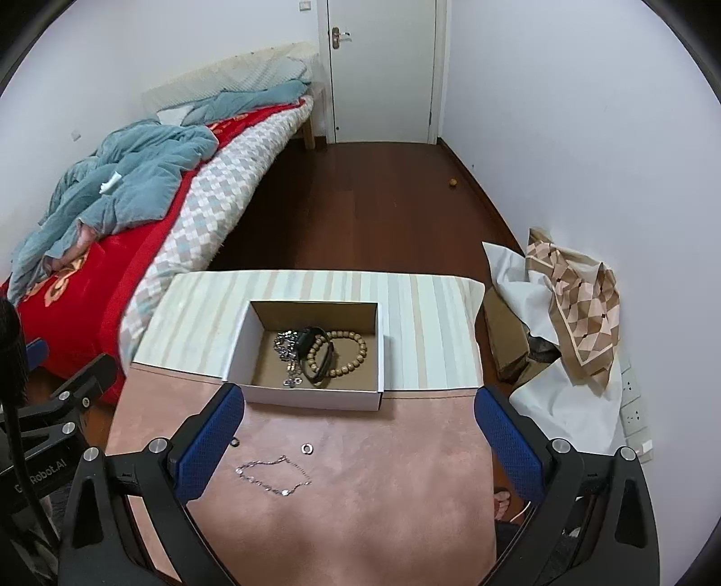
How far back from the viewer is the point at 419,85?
5.357ft

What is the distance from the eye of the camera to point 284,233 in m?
1.295

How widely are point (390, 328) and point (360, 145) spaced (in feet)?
6.954

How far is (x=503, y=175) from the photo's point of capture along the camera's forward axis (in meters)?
1.145

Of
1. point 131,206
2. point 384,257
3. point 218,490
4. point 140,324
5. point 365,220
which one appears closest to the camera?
point 218,490

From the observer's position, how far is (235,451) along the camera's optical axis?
299 mm

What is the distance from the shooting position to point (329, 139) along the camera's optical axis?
205.1 cm

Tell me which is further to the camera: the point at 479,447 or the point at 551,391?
the point at 551,391

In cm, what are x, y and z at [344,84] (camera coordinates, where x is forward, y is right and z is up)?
(163.9, -10.8, 172.0)

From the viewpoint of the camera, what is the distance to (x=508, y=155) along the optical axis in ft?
3.446

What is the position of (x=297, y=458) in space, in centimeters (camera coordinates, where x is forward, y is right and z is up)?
(29.9, -7.5, -18.5)

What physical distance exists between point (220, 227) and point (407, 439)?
62.9cm

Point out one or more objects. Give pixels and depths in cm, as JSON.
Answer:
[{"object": "box", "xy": [311, 398], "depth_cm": 30.4}, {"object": "desk", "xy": [361, 510], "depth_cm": 25.9}]

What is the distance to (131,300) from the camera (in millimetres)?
404

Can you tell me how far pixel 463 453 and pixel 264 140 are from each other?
122.9 centimetres

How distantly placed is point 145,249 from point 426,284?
1.963 ft

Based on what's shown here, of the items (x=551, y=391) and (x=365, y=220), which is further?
(x=365, y=220)

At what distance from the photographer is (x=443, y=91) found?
1655 mm
